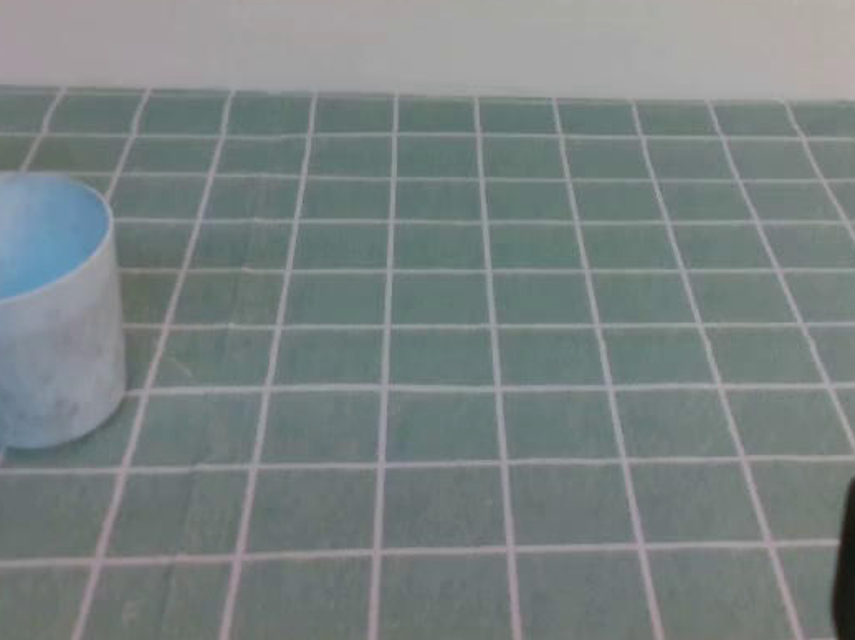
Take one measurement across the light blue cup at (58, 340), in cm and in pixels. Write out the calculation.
Physical size ≈ 9.9 cm
Opposite edges: (58, 176), (58, 444)
Apparent size = 444 - 176 = 268 px
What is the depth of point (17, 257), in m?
0.37
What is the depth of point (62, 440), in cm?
37.5
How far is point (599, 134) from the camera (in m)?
0.57
